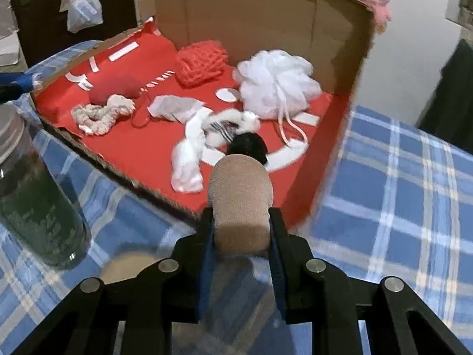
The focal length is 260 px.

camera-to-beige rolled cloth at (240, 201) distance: 10.6 centimetres
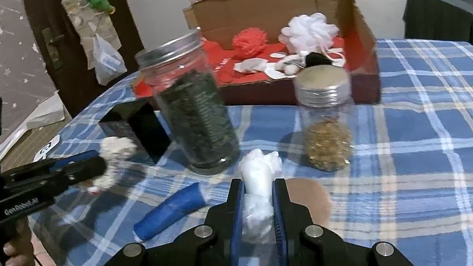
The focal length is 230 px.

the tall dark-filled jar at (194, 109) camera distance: 18.1 centimetres
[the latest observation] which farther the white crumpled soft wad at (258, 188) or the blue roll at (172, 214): The blue roll
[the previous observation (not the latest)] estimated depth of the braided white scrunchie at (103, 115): 28.5 centimetres
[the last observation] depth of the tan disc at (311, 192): 16.4 centimetres
